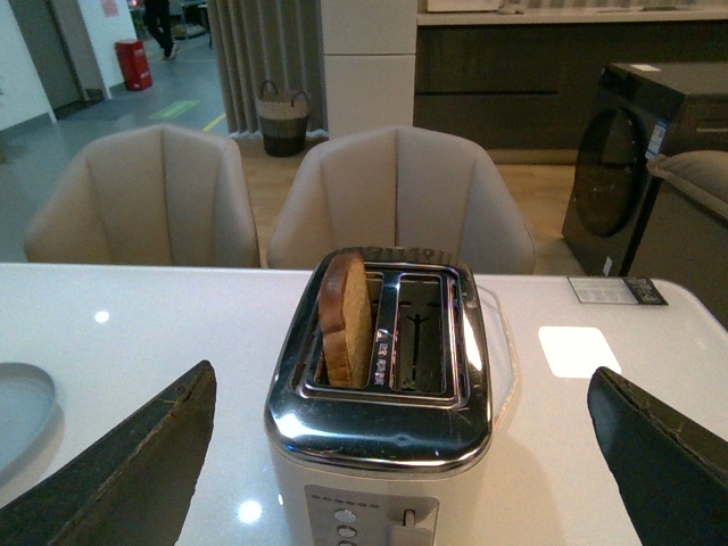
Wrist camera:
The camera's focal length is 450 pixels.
Prompt: How far away does pixel (622, 334) sit from the point where this was shot? Give it in centimetres. Number only.
Response: 64.1

Prompt: For this photo, is pixel (238, 316) or pixel (529, 370) closer to the camera?
Response: pixel (529, 370)

Prompt: Camera-to-pixel (256, 515) range? Give it in centimetres. Number only.
Response: 42.5

